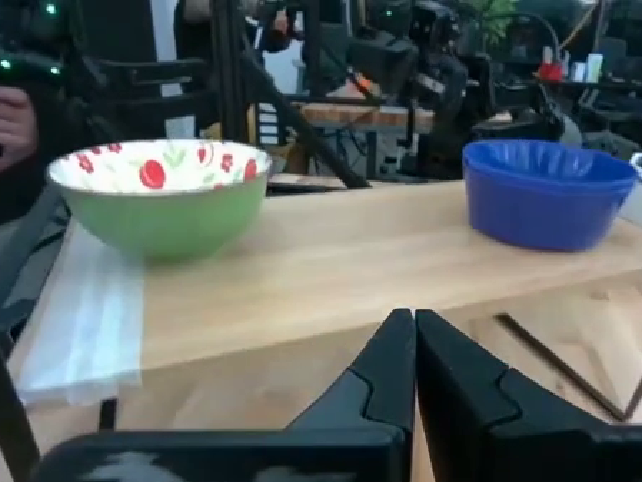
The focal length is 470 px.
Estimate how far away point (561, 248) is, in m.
0.307
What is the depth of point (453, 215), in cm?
36.4
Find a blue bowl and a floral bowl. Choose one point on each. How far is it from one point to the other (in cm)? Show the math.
Blue bowl: at (549, 188), depth ≈ 28.5 cm
Floral bowl: at (160, 193), depth ≈ 22.0 cm
Gap in the image plane ≈ 20.9 cm
Depth gap = 28.5 - 22.0 = 6.5 cm
Straight-line distance = √(gap in the image plane² + depth gap²) = √(20.9² + 6.5²) = 21.9 cm
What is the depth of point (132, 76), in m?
0.818
